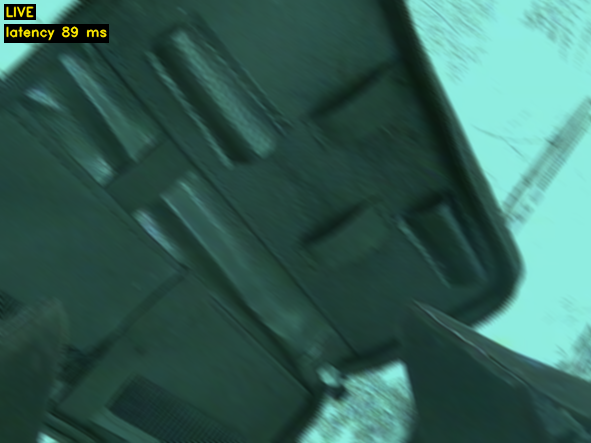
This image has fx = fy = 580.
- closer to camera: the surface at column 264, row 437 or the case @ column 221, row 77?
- The case @ column 221, row 77.
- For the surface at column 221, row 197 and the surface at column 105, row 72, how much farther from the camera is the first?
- ~3.6 centimeters.
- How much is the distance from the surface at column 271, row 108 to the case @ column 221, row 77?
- ~2.2 centimeters.
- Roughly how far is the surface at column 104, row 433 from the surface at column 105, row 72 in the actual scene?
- ~15.2 centimeters.
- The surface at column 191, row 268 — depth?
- ~23.8 centimeters.
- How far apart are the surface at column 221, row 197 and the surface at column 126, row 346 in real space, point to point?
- ~7.3 centimeters.
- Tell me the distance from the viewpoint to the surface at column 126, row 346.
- ~23.4 centimeters.
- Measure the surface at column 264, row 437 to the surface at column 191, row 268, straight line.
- ~10.8 centimeters.
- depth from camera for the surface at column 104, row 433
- ~24.2 centimeters.
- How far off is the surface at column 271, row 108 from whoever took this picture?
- ~21.2 centimeters.
